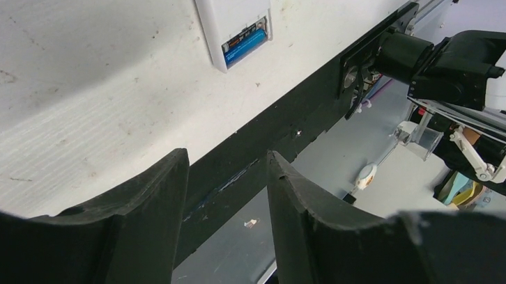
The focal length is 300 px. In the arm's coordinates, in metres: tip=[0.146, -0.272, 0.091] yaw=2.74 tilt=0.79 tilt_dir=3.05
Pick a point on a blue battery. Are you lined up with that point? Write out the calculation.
Blue battery: pixel (250, 42)
Spot straight below the gripper: (141, 88)
Gap right in the picture ≈ 0.085 m
Gap up in the picture ≈ 0.011 m
Picture right, in the arm's axes = (cos(yaw), sin(yaw)) = (cos(2.74), sin(2.74)) = (-0.920, 0.391)
Picture up, in the arm's axes = (-sin(yaw), cos(yaw)) = (-0.391, -0.920)
Move = gap right × picture right + gap up × picture up = 0.085 × (-0.920, 0.391) + 0.011 × (-0.391, -0.920) = (-0.083, 0.023) m
New position = tip + move = (0.146, -0.272) + (-0.083, 0.023) = (0.063, -0.249) m
Length of the move = √((-0.083)² + 0.023²) = 0.086 m
Lined up (within 0.02 m)? 0.086 ≥ 0.02, so no
